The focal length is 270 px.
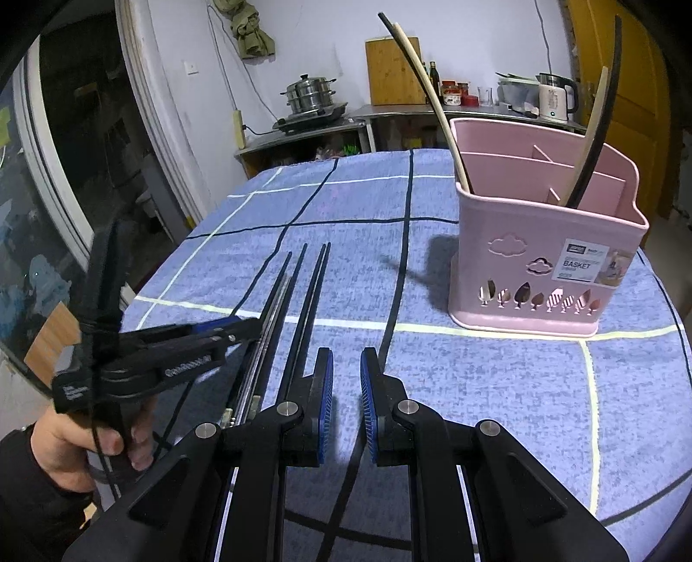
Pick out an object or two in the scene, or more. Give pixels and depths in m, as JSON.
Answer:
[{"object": "basket", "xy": [541, 242], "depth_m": 0.125}]

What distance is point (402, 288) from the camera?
0.237 metres

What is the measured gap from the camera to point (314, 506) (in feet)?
0.403

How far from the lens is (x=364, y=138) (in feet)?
3.585

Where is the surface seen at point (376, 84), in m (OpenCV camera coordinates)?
(0.189, -1.189, 1.184)

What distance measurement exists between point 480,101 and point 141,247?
3.428m

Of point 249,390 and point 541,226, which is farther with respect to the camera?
point 249,390

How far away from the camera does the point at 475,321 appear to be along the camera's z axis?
0.189 metres

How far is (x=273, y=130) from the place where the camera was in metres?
1.437

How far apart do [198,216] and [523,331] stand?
1.470 metres

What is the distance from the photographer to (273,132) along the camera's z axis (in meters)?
1.335

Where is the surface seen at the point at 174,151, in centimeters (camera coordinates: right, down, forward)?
(-80.9, -66.7, 96.1)

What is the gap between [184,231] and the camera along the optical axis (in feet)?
5.627

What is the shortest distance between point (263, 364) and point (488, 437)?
18.8 centimetres

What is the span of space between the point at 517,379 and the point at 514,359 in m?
0.016

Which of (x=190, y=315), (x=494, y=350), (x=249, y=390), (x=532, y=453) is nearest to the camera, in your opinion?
(x=532, y=453)

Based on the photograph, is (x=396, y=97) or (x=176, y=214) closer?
(x=396, y=97)

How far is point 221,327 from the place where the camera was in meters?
0.191
